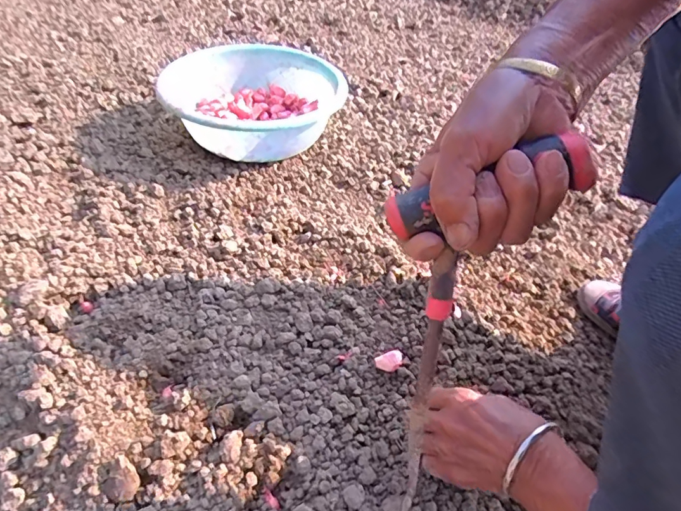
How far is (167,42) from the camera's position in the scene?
1.209 m

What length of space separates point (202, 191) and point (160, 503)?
1.499ft

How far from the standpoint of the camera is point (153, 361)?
1.543 feet

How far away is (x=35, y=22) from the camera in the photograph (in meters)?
1.228

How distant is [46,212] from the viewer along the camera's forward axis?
672 mm

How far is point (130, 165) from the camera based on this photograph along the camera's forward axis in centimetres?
76.8

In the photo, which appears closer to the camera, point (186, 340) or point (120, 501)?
point (120, 501)

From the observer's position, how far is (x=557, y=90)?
0.840 ft

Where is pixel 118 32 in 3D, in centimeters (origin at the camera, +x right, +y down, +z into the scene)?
(-61.0, -61.1, 124.3)

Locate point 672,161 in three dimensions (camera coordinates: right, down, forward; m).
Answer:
(0.349, -0.098, 0.467)

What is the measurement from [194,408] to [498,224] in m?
0.341

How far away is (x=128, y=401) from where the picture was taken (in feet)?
1.445

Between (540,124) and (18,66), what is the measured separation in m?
1.191

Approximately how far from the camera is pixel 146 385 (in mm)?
455

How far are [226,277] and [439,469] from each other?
35.1 cm

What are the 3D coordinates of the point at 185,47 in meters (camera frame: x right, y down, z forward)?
(-0.415, -0.558, 1.214)

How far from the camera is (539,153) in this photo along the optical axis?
245 mm

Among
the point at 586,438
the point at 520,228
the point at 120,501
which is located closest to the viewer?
the point at 520,228

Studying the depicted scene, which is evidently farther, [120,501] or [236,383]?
[236,383]

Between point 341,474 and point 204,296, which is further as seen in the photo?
point 204,296

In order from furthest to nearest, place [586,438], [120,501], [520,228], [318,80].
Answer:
[318,80]
[586,438]
[120,501]
[520,228]

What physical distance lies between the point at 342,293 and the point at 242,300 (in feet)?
0.415

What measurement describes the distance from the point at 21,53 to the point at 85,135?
1.540 feet
